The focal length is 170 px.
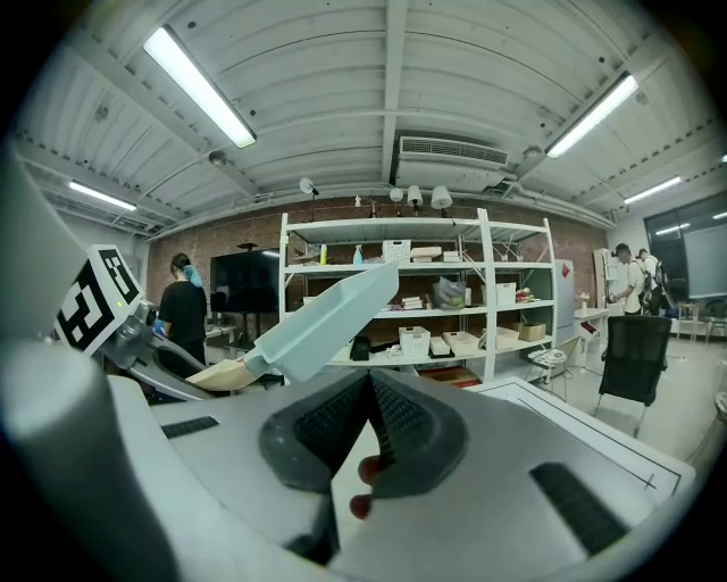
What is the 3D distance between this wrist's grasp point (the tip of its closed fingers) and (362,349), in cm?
146.0

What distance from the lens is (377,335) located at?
214.6cm

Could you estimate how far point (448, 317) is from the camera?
6.912 feet

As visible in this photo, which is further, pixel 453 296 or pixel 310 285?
pixel 310 285

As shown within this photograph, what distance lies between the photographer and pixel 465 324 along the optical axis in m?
2.03

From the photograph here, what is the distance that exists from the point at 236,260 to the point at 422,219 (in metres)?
2.21

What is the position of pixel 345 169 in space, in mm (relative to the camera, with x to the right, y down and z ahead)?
(-306, -1690, 2179)

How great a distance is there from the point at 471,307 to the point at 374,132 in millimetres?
2146

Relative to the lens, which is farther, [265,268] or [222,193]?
[222,193]

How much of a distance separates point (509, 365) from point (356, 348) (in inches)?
84.23

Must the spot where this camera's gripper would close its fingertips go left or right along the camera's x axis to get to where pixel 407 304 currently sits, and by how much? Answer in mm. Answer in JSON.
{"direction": "right", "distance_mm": 378}

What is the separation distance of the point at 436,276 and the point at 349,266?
49.20 inches

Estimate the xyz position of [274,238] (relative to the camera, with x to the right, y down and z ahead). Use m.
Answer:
(-1.383, -0.735, 2.327)

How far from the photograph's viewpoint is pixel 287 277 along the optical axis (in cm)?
175.5

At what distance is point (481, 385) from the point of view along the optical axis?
604mm

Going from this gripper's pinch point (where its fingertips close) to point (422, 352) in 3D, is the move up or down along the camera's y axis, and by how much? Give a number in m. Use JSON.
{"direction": "down", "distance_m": 0.558}

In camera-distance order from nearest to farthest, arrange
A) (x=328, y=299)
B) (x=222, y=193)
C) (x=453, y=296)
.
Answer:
(x=328, y=299), (x=453, y=296), (x=222, y=193)

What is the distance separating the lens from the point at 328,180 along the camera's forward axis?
94.16 inches

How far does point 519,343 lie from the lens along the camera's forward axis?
1.40 m

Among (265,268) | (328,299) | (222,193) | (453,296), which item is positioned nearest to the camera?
(328,299)

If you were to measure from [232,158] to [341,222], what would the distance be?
1.91 meters

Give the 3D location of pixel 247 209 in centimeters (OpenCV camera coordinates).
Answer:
(-193.9, -125.6, 230.4)

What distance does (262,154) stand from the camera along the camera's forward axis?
168.5 centimetres

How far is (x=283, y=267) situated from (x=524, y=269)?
3051 mm

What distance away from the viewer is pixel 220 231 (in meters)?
2.44

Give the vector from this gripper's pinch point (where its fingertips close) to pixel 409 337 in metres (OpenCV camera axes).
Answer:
(0.393, 0.399, 1.400)

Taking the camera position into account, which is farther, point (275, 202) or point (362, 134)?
point (275, 202)
